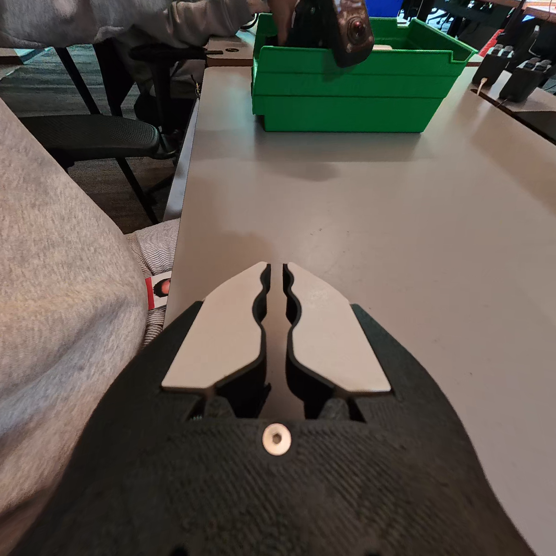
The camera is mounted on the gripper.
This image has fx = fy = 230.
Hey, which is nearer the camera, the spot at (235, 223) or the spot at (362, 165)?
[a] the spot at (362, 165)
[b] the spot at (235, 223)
b

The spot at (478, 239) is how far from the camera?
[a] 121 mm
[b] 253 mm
b

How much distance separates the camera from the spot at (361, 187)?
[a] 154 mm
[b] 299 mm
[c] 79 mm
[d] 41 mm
b

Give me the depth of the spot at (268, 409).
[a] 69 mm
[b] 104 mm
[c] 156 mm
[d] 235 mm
c

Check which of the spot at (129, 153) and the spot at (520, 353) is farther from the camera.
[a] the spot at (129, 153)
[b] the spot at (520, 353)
a

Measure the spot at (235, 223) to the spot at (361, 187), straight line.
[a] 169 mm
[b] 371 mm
a

